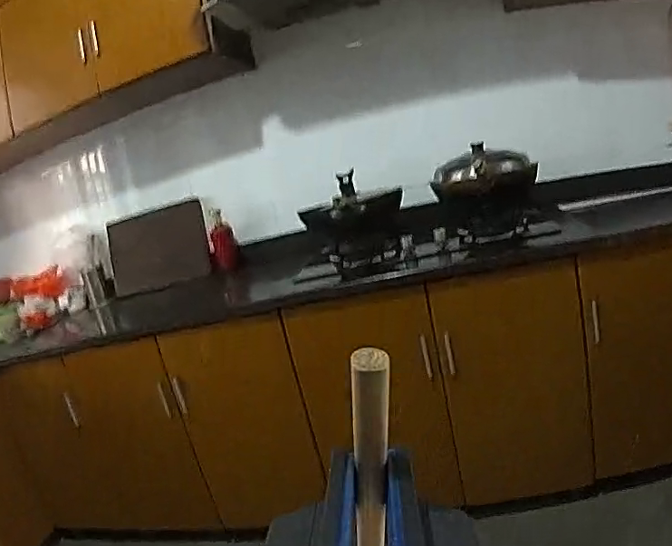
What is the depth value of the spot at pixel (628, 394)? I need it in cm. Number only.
132
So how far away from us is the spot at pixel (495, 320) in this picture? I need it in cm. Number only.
134
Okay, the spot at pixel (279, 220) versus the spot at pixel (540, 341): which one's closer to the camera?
spot at pixel (540, 341)
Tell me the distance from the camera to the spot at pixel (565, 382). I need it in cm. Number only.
134
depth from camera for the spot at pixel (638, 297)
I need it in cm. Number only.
125
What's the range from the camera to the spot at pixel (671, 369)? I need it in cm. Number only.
128
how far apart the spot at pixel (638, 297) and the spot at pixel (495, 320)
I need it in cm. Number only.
38
